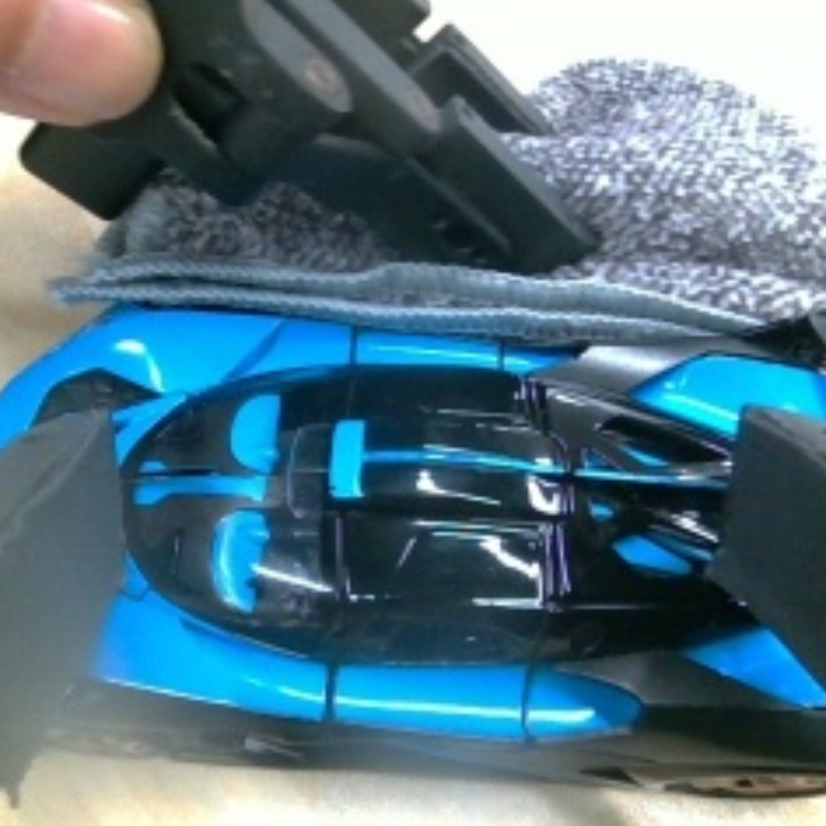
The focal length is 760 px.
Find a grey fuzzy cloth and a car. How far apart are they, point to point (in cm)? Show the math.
Grey fuzzy cloth: at (701, 187), depth ~ 12.8 cm
Car: at (421, 505), depth ~ 9.7 cm
Offset in the image plane ~ 7.1 cm
Depth offset = 12.8 - 9.7 = 3.1 cm
Distance = sqrt(offset in the image plane**2 + depth offset**2) = sqrt(7.1**2 + 3.1**2) = 7.7 cm
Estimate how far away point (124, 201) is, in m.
0.124
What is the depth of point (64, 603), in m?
0.074
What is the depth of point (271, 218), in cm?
12.5
